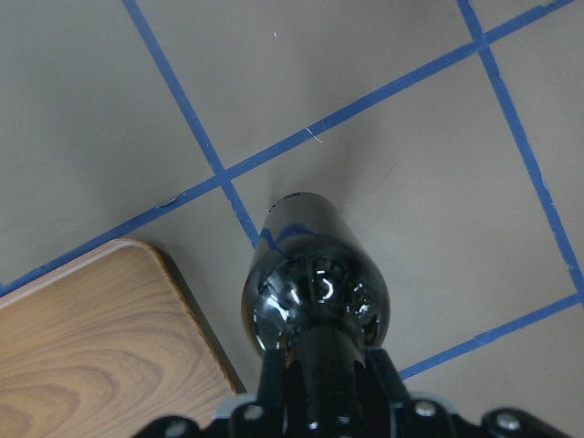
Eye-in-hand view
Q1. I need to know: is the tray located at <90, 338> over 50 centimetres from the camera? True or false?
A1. False

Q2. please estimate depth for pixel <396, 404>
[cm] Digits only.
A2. 11.9

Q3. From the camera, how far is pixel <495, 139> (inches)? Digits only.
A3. 14.2

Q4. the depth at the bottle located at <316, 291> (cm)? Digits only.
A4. 17.9

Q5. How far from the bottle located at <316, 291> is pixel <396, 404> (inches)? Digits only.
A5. 2.6

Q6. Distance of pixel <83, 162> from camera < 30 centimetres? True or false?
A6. False

